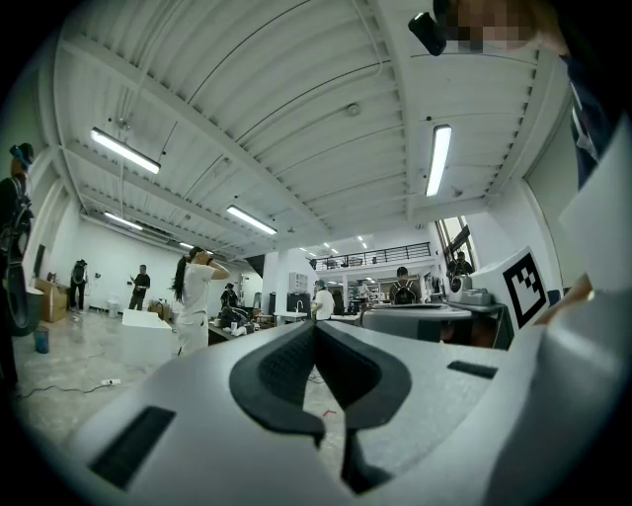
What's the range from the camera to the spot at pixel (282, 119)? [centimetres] 126.5 cm
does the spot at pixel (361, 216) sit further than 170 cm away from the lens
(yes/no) Yes
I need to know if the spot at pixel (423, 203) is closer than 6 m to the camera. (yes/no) Yes
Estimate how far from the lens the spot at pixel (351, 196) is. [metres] 2.561 m
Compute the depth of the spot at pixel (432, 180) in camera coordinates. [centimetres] 155.6 cm
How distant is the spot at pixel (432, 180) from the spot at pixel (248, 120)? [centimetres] 235.1 cm
